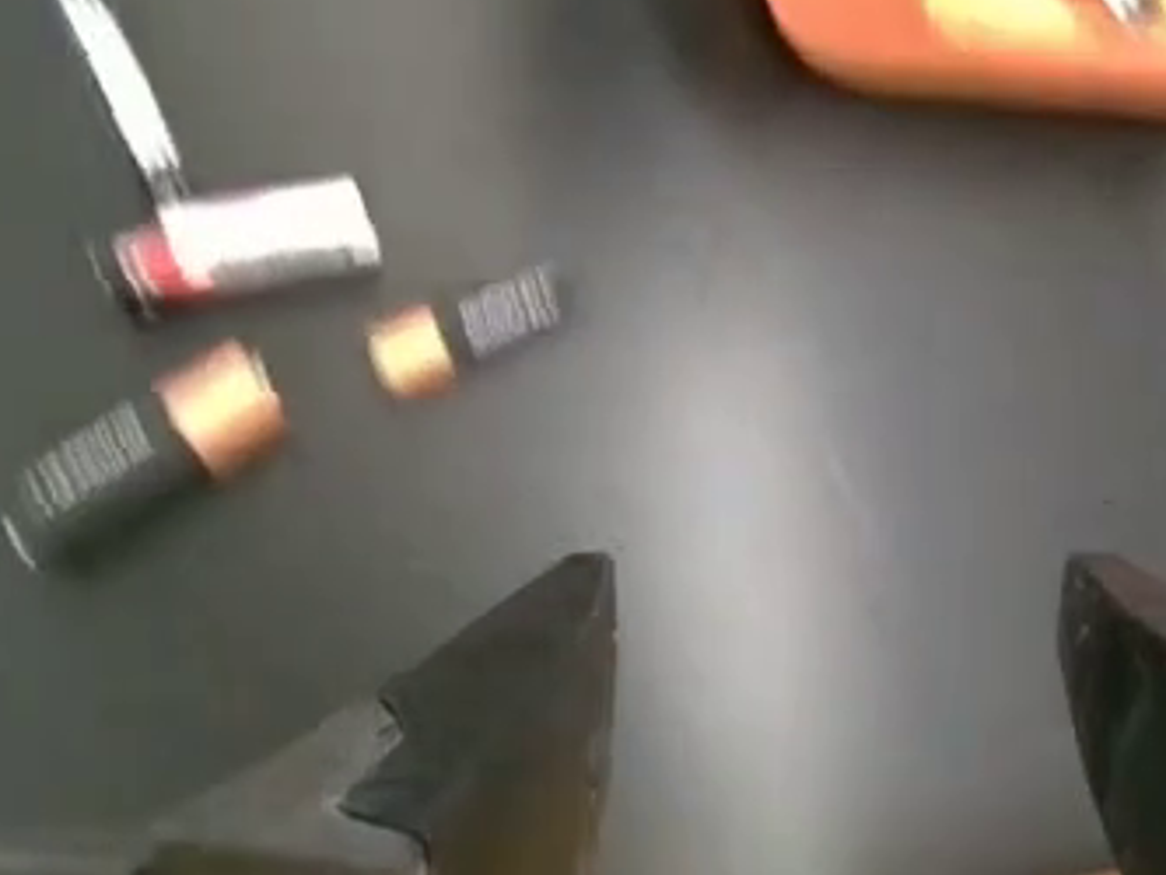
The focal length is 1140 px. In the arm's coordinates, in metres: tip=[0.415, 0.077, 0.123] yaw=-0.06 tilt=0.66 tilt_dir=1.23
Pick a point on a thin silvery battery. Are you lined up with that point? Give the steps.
Thin silvery battery: at (120, 85)
Where the gripper would land, going straight down: (642, 668)
Offset right in the picture ≈ -0.107 m
Offset up in the picture ≈ 0.109 m
Picture right, in the arm's axes = (cos(yaw), sin(yaw)) = (cos(-0.06), sin(-0.06)) = (0.998, -0.060)
Picture up, in the arm's axes = (-sin(yaw), cos(yaw)) = (0.060, 0.998)
Move = offset right × picture right + offset up × picture up = -0.107 × (0.998, -0.060) + 0.109 × (0.060, 0.998) = (-0.100, 0.115) m
New position = tip + move = (0.415, 0.077) + (-0.100, 0.115) = (0.315, 0.192) m
Distance to move = √((-0.100)² + 0.115²) = 0.152 m
Lined up (within 0.02 m)? 0.152 ≥ 0.02, so no
